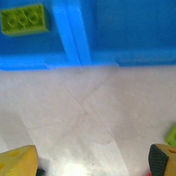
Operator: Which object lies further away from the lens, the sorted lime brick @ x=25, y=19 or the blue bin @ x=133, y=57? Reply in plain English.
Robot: Farther: the sorted lime brick
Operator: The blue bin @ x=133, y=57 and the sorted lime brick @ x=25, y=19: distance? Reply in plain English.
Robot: Straight line: 15.9cm.
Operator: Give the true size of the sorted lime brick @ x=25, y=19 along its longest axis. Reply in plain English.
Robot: I'd guess 6.6cm.
